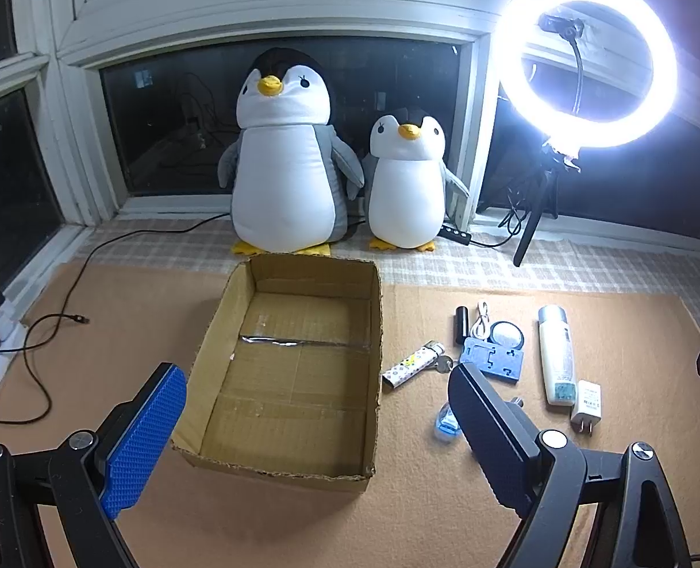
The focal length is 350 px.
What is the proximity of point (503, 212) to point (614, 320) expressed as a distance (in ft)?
0.95

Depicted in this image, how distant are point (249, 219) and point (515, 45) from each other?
436 mm

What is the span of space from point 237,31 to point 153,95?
0.701 feet

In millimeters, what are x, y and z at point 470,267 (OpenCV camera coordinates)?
(188, -25, 532)

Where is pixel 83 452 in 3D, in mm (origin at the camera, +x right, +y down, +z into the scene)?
(-61, 41, 59)

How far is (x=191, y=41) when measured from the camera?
1.310ft

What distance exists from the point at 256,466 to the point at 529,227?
0.50 meters

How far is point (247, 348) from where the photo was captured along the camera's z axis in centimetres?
39.3

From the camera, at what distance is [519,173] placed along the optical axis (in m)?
0.55

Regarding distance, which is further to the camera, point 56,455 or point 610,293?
point 610,293

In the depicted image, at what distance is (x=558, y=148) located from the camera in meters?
0.45

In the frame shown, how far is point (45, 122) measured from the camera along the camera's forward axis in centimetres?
41.0

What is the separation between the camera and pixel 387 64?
0.47 meters

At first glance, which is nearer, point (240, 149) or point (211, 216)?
point (240, 149)

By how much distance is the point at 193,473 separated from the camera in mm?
279

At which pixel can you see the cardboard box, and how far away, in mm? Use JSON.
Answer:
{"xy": [291, 464], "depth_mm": 294}

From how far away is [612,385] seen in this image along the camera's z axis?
36.2 cm

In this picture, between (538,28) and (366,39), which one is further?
(366,39)
